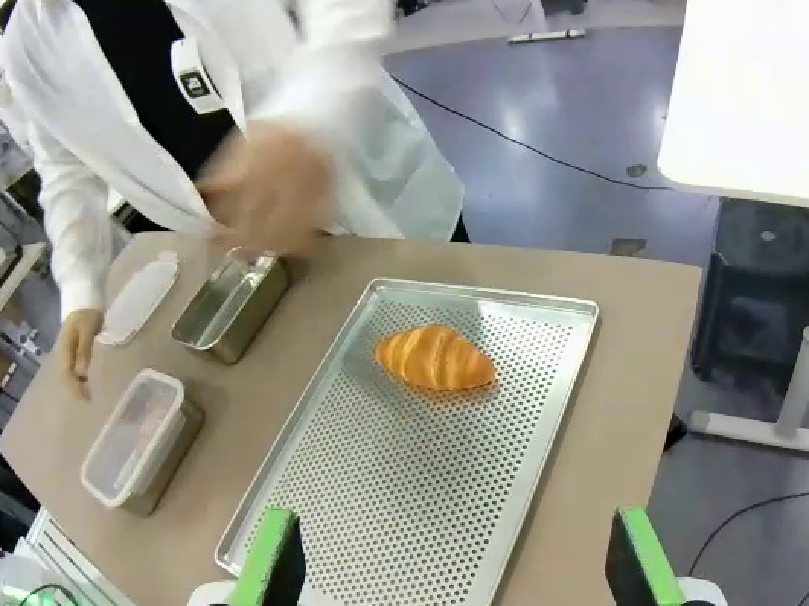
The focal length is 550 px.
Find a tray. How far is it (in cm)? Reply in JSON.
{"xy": [410, 519], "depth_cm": 51.5}
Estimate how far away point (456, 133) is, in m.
2.529
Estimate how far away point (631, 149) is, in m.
2.068
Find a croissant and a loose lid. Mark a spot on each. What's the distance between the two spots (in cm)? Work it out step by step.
Croissant: pixel (434, 360), depth ≈ 56.3 cm
Loose lid: pixel (139, 299), depth ≈ 92.8 cm
Difference in the image plane ≈ 59.3 cm
Depth difference = 92.8 - 56.3 = 36.5 cm
Straight-line distance = √(difference in the image plane² + depth difference²) = √(59.3² + 36.5²) = 69.6 cm
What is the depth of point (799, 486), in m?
1.179
